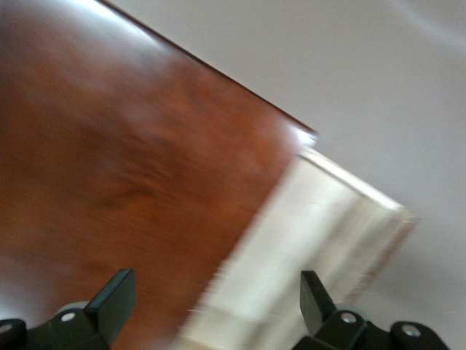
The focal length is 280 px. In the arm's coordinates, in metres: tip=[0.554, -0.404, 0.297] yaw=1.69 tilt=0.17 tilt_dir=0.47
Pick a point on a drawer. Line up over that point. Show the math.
Drawer: pixel (320, 219)
Spot straight below the gripper: (217, 221)
Error right in the image ≈ 0.176 m
Error up in the image ≈ -0.093 m
Image right, in the arm's axes = (cos(yaw), sin(yaw)) = (cos(1.69), sin(1.69)) = (-0.119, 0.993)
Image up, in the arm's axes = (-sin(yaw), cos(yaw)) = (-0.993, -0.119)
Move = error right × image right + error up × image up = 0.176 × (-0.119, 0.993) + (-0.093) × (-0.993, -0.119) = (0.071, 0.186) m
Target = tip + move = (0.554, -0.404) + (0.071, 0.186) = (0.625, -0.218) m
Length of the move = √(0.071² + 0.186²) = 0.199 m
Lined up before the move (within 0.02 m)? 0.199 ≥ 0.02, so no
